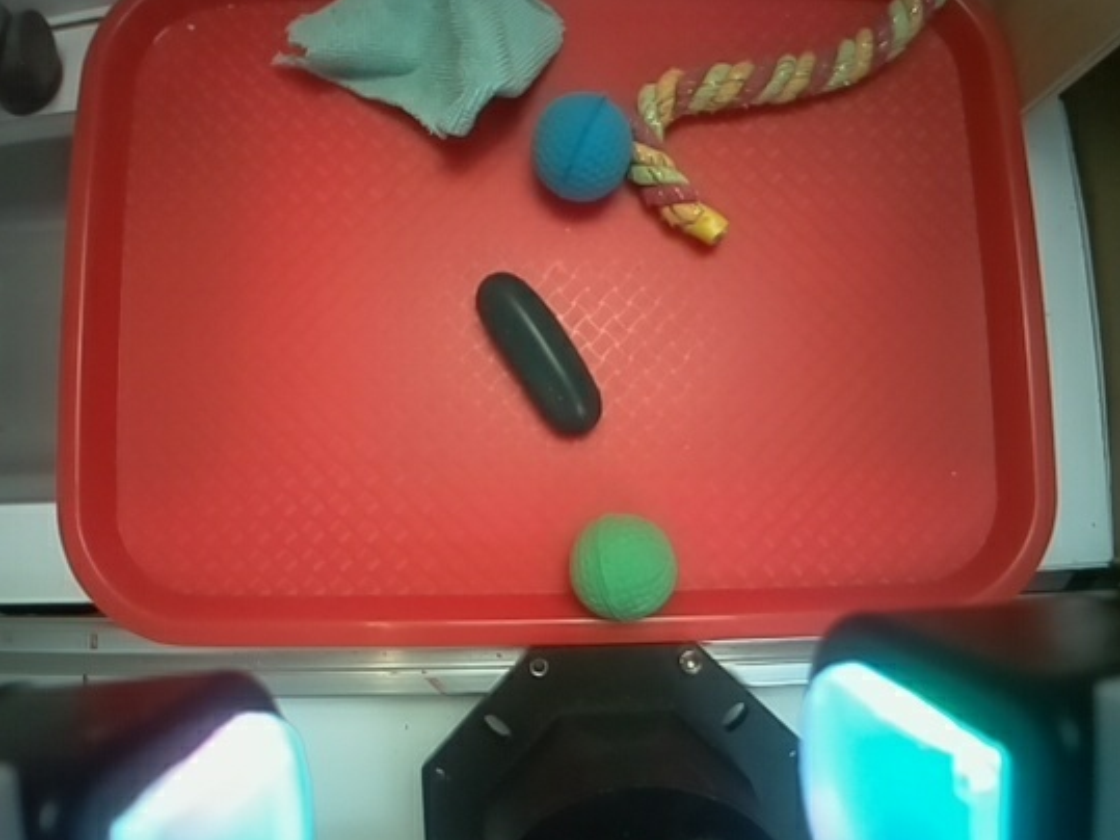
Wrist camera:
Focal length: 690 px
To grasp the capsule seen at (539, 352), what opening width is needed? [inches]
Approximately 1.0 in.
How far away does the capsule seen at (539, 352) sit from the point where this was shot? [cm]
The depth is 26.5 cm.
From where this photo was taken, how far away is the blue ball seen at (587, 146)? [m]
Around 0.255 m.
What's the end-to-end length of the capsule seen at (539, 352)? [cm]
Best guess, 7.2 cm.
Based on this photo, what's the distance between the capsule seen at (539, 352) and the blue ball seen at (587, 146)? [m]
0.079 m
